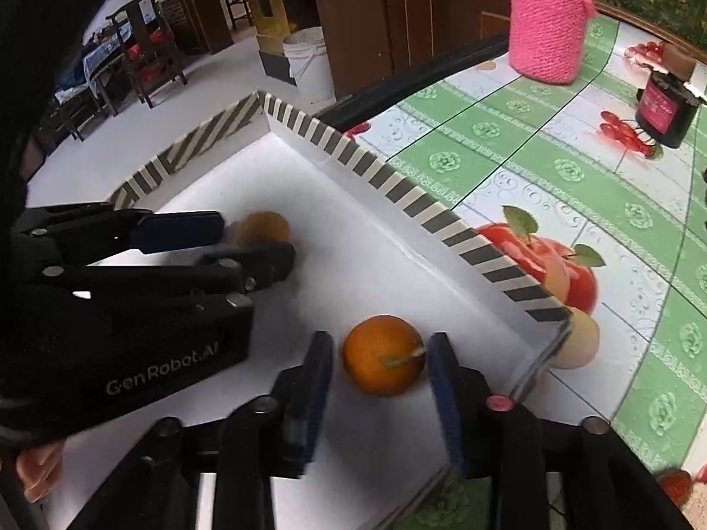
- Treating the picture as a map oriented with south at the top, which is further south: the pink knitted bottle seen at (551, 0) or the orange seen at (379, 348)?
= the pink knitted bottle
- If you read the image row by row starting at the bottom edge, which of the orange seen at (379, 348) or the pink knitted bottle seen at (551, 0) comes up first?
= the orange
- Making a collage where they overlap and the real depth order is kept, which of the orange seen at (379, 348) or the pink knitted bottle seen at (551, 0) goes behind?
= the pink knitted bottle
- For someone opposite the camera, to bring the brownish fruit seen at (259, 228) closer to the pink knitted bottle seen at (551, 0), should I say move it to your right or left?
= left
